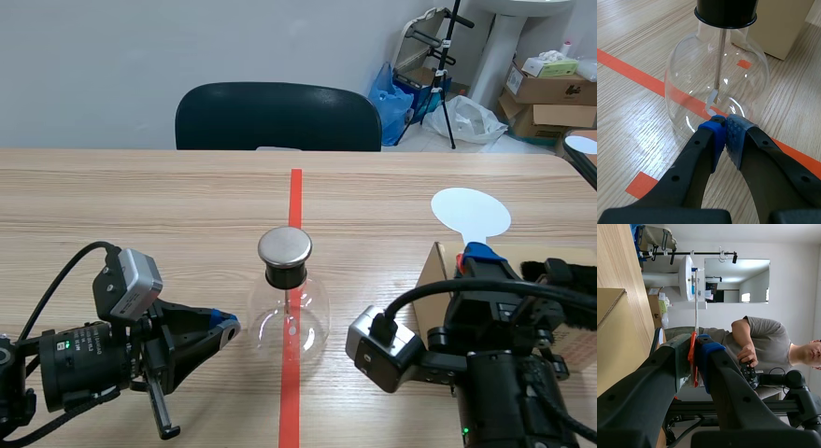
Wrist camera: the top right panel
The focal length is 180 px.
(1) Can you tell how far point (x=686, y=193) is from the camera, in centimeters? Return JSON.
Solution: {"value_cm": 6.0}
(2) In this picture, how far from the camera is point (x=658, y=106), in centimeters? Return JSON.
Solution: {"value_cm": 21.2}
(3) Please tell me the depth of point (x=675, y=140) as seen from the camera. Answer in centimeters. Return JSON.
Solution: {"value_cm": 18.7}
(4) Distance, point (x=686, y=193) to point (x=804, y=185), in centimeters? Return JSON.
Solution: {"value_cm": 4.1}
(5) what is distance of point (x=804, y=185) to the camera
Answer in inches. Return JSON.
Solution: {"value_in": 2.4}
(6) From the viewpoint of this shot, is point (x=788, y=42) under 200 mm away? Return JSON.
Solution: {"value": false}
